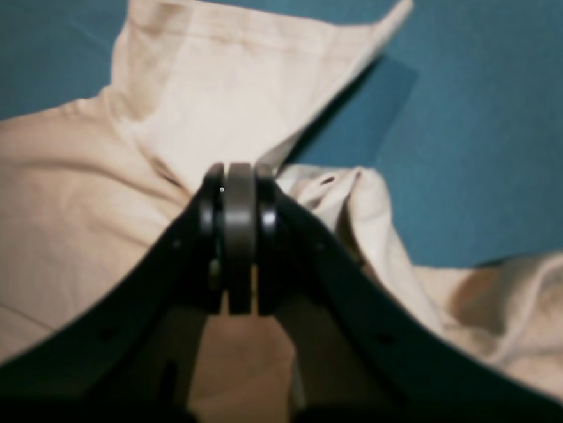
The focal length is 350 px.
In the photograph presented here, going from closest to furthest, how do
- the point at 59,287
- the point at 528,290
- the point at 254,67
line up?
the point at 528,290 → the point at 254,67 → the point at 59,287

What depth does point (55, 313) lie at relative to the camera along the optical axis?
28.0cm

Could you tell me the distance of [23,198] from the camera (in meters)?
0.289

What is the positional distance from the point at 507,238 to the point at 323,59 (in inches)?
4.02

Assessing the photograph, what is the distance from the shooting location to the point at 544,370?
12.7 centimetres

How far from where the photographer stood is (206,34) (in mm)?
186

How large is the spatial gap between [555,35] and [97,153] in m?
0.250

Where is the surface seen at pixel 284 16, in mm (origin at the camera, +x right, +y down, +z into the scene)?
(1, -93, 166)

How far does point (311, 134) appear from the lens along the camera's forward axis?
0.526 feet

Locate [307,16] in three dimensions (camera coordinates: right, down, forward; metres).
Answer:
(0.011, -0.090, 0.161)

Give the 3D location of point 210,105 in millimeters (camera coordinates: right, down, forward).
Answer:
(-40, -59, 191)

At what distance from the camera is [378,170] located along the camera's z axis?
148 millimetres

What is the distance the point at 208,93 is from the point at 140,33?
0.063 metres

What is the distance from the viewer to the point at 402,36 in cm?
14.2

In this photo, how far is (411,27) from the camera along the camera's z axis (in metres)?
0.140

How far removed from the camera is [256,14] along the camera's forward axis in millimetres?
172

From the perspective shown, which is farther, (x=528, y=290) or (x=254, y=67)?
(x=254, y=67)

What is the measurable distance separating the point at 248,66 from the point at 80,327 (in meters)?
0.155

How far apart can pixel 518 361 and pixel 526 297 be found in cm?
2.5

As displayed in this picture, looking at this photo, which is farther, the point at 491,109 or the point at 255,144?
the point at 255,144

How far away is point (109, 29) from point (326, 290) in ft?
0.805

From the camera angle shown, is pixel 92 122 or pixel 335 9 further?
pixel 92 122

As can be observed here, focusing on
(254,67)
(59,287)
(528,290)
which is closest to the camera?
(528,290)
